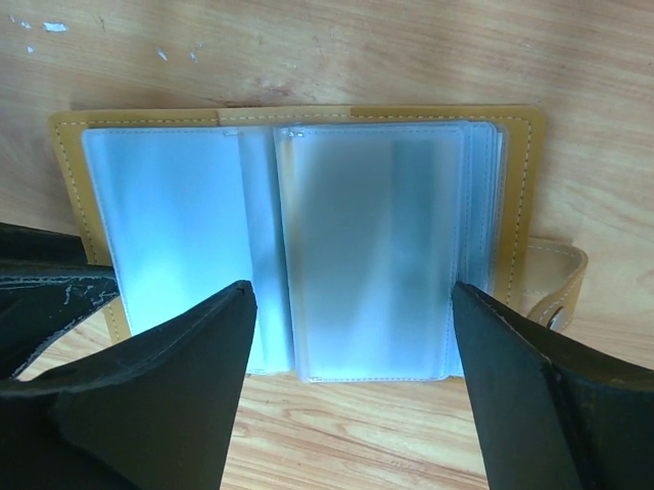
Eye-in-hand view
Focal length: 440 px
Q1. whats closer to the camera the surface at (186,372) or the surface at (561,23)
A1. surface at (186,372)

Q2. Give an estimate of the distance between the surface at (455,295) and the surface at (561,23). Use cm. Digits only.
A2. 8.7

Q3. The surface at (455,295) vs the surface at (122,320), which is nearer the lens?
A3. surface at (455,295)

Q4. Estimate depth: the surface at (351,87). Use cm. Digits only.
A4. 13.8

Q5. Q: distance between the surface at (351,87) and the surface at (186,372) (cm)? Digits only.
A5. 9.5

